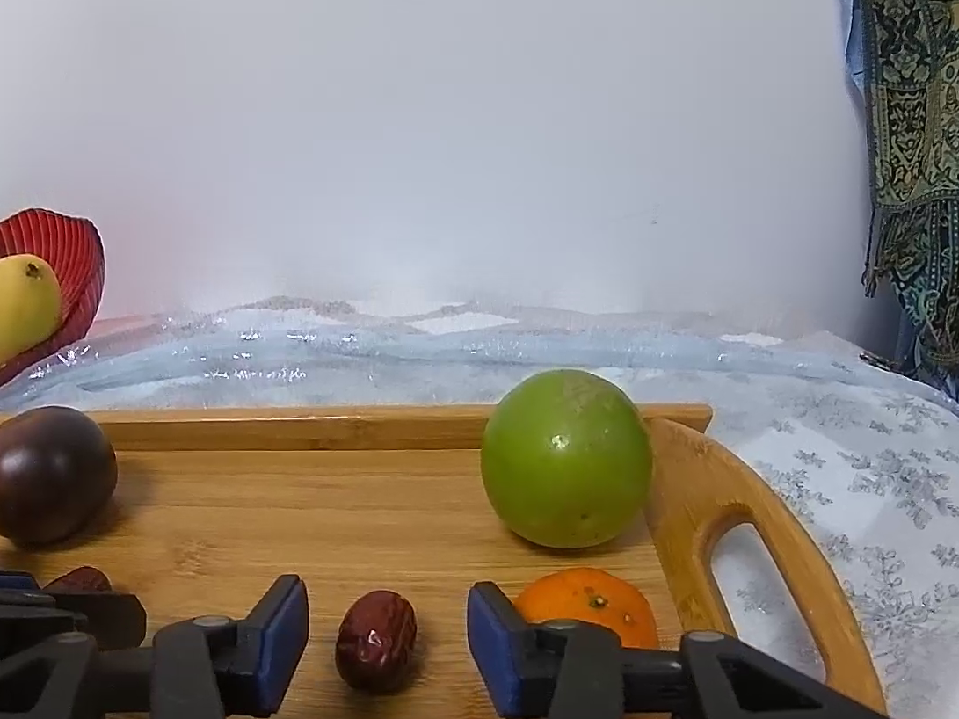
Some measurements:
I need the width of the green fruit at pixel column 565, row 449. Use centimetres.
5.6 cm

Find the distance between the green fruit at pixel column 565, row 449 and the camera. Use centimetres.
19.3 cm

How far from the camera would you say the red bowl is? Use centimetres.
48.5 cm

